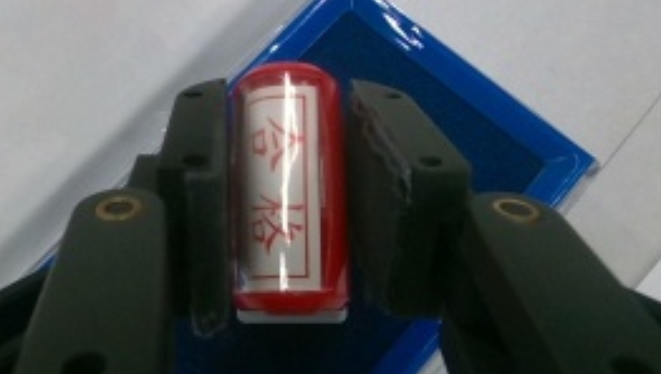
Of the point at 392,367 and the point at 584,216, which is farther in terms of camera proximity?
the point at 584,216

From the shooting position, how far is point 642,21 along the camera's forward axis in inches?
6.97

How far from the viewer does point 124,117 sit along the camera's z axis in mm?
154

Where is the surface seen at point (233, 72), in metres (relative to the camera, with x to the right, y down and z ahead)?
(-0.029, -0.034, 0.160)

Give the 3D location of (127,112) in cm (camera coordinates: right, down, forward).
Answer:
(-6.0, -2.2, 15.4)

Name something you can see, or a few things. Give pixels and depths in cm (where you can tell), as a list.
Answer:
- red stamp (291, 190): 10.1 cm
- clear lid (29, 41)

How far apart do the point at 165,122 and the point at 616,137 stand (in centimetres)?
12.8

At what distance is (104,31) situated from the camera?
160 mm

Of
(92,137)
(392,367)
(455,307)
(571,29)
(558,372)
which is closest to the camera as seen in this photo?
(558,372)

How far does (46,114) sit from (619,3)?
0.18 meters

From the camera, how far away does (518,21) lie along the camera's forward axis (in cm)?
17.3

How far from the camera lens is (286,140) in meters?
0.10

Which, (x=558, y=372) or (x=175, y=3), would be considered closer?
(x=558, y=372)

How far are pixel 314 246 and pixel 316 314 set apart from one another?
0.01 m

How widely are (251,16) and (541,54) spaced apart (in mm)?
87

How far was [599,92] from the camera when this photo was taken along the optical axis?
0.557 feet

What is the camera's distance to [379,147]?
0.09 m

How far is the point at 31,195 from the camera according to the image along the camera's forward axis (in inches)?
5.72
